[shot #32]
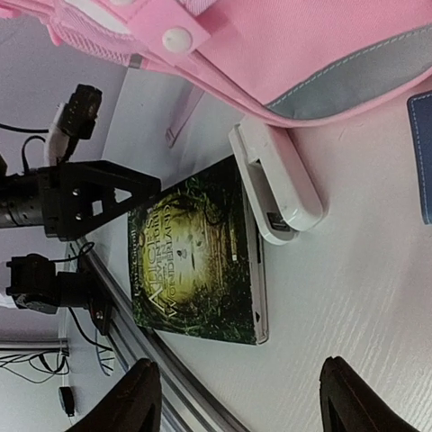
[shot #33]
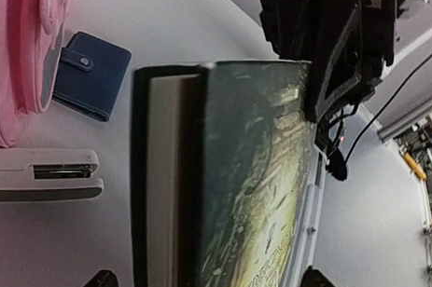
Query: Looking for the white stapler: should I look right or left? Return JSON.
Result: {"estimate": "left"}
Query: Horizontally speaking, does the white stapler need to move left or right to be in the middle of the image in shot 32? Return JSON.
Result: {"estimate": "left"}
